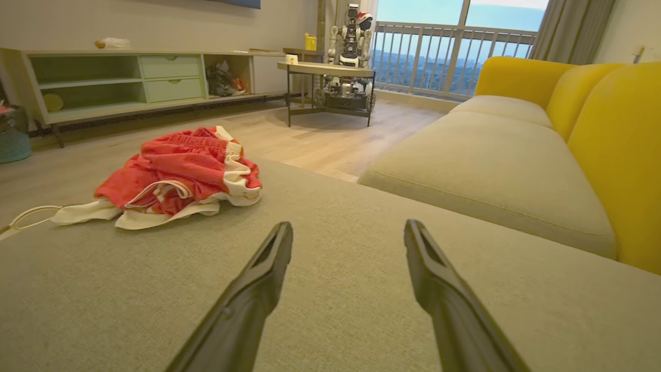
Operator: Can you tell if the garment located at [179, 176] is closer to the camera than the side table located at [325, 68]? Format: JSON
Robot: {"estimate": true}
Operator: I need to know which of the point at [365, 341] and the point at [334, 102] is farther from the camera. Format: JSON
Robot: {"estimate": "point at [334, 102]"}
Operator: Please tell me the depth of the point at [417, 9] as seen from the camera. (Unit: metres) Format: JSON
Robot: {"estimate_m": 3.46}
